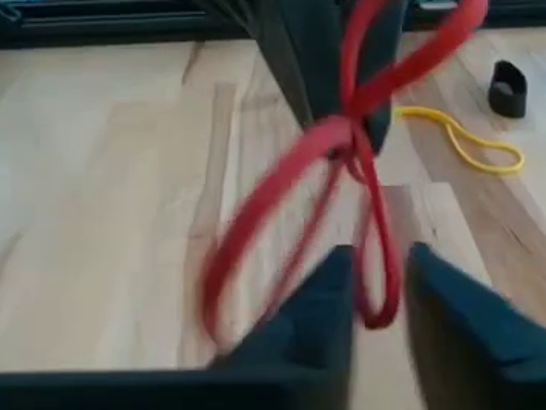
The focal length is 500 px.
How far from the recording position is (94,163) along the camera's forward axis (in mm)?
325

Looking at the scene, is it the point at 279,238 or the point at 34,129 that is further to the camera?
the point at 34,129

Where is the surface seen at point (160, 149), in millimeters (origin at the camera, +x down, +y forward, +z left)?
(-36, 332, 71)

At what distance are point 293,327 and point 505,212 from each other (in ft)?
0.753

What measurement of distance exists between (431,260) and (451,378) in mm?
25

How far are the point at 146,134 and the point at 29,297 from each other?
136 mm

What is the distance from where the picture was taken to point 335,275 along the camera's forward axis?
84mm

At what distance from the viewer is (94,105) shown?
38.2 centimetres

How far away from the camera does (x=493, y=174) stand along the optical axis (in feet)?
0.932

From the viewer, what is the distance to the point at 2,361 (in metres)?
0.224

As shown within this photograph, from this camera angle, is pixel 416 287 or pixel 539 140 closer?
pixel 416 287

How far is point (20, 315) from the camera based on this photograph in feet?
0.790

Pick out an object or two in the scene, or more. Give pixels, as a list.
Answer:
- red rubber band [351,134]

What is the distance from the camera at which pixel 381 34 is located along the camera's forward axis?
80 millimetres

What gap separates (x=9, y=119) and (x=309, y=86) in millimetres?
356

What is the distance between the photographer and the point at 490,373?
2.26 inches

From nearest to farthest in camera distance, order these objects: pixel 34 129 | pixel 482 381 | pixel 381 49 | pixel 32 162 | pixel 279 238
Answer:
1. pixel 482 381
2. pixel 381 49
3. pixel 279 238
4. pixel 32 162
5. pixel 34 129

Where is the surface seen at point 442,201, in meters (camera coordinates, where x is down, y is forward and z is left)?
(-0.002, 0.271, -0.095)
